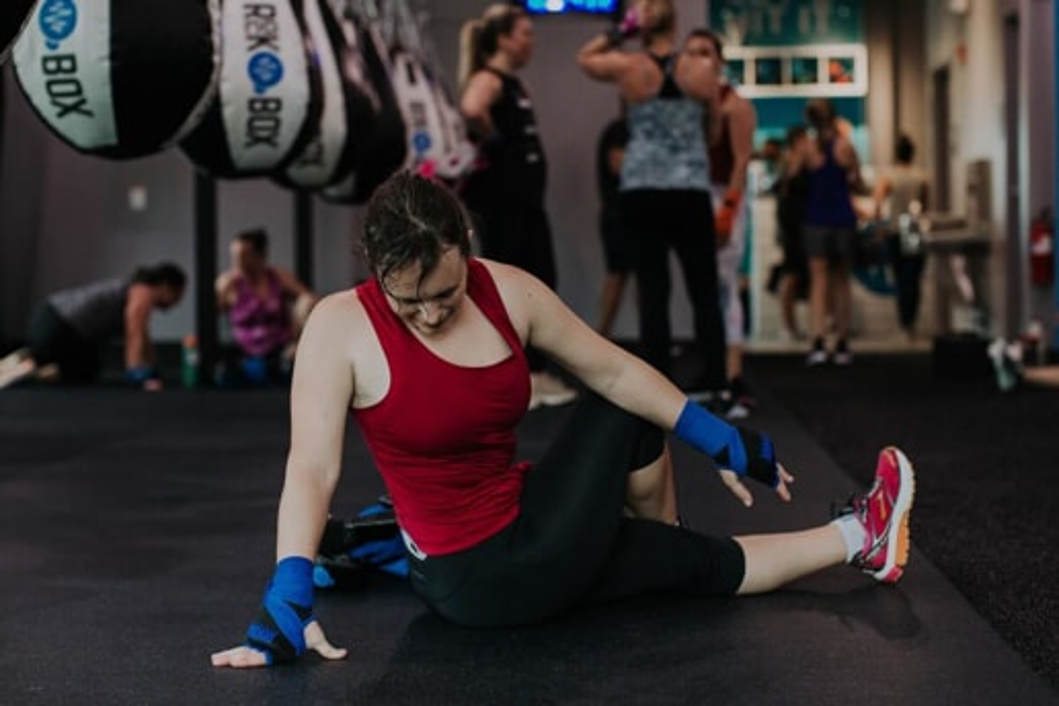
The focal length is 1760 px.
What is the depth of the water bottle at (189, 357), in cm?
823.4
